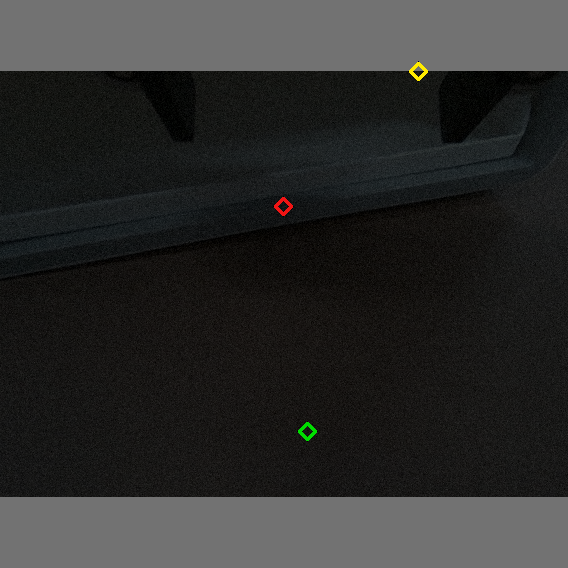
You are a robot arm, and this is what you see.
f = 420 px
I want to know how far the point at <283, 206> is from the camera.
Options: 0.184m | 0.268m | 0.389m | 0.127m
0.184m
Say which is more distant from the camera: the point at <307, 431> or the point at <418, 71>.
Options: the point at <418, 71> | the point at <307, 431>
the point at <418, 71>
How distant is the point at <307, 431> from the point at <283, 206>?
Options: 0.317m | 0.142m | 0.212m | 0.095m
0.095m
